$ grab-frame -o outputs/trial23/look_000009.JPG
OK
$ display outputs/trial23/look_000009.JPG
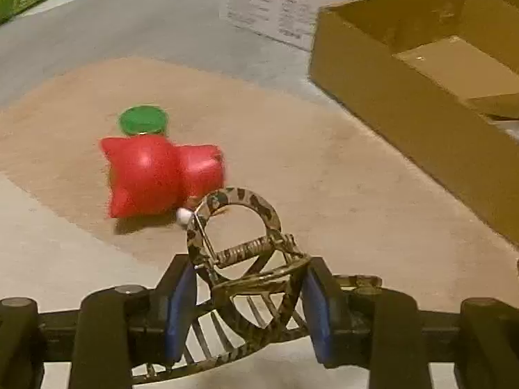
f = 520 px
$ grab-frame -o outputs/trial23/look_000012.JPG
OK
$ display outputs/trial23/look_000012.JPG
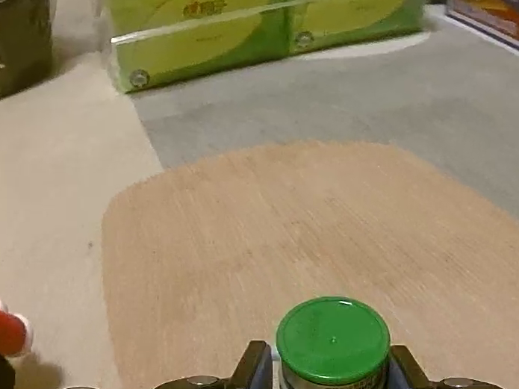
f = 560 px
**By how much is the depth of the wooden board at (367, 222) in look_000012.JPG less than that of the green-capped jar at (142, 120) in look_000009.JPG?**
5.6 cm.

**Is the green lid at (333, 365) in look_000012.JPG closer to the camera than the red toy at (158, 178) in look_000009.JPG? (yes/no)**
Yes.

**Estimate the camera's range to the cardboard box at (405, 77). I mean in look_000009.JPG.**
About 33.3 cm.

